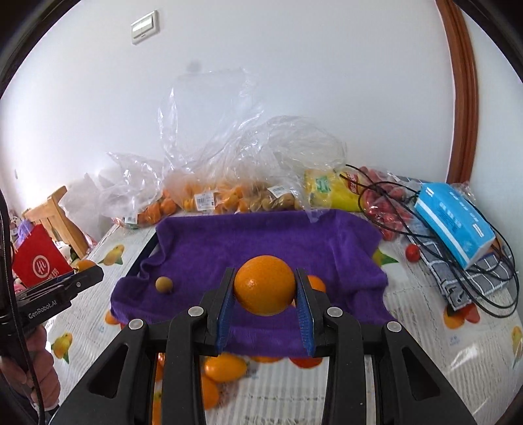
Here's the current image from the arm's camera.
A gripper closing on the orange at column 264, row 282 needs an opening of about 3.2 centimetres.
Of the orange at column 264, row 282 and the red fruit at column 413, row 254, the one nearer the lens is the orange.
The distance between the lens and the purple towel is 27.4 centimetres.
